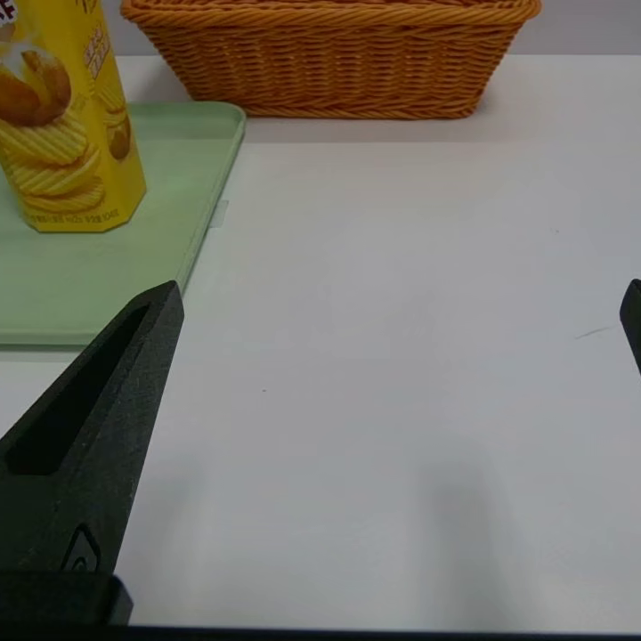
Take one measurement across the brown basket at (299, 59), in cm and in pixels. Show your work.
True size ≈ 24.6 cm
Opposite edges: (165, 59), (500, 59)
Apparent size = 500 - 165 = 335 px
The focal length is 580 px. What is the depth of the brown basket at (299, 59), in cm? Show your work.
Distance = focal length * true size / apparent size = 580 * 24.6 / 335 = 42.6 cm
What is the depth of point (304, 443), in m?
0.228
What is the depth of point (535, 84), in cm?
51.5
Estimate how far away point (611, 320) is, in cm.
28.0
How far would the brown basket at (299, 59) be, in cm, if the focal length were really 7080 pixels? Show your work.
Distance = focal length * true size / apparent size = 7080 * 24.6 / 335 = 519.9 cm
